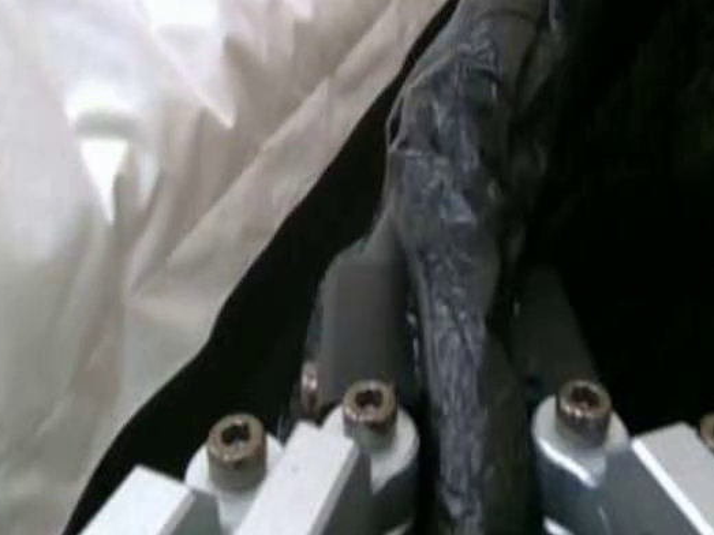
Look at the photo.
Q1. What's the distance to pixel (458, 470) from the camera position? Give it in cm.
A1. 9.2 cm

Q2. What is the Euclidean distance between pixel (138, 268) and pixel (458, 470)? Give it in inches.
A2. 9.5 in

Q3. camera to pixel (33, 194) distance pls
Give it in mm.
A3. 259 mm

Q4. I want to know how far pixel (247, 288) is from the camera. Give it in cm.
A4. 44.7 cm

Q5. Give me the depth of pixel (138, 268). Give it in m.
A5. 0.304 m

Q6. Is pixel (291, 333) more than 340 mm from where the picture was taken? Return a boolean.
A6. true

